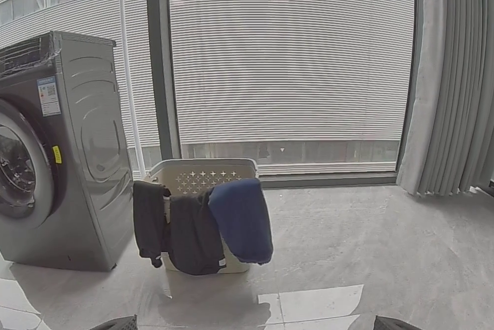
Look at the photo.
Q: Can you estimate how long the garment at pixel (240, 210) is, in inches?
A: 9.6 inches
Q: Estimate the camera's range to the machine at pixel (35, 109). Measure in inches.
A: 23.7 inches
Q: The garment at pixel (240, 210) — depth, in inches?
A: 28.5 inches
Q: Across, is the garment at pixel (240, 210) bigger than 13 inches?
A: nope
Q: Camera-to-basket at pixel (184, 175) range, in inches?
A: 38.8 inches
